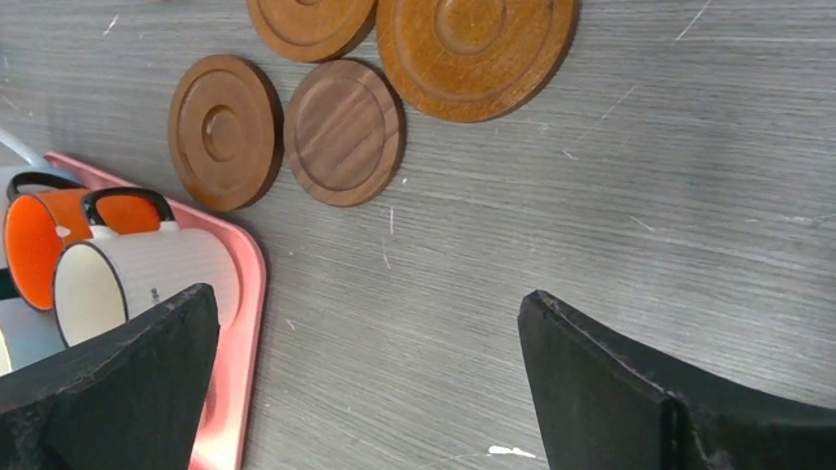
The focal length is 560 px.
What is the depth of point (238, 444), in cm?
43.1
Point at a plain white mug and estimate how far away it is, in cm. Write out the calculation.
Position in the image: (120, 273)
Endpoints: (55, 271), (226, 250)
Span in the image = sqrt((226 - 55)^2 + (271 - 250)^2) = 172 px
Physical span: about 11.1 cm
Depth = focal length * physical span / span in the image = 560 * 11.1 / 172 = 36.1 cm
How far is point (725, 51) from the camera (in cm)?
23.8
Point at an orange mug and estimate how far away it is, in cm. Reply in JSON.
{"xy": [47, 221], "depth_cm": 40.0}
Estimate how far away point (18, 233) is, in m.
0.414
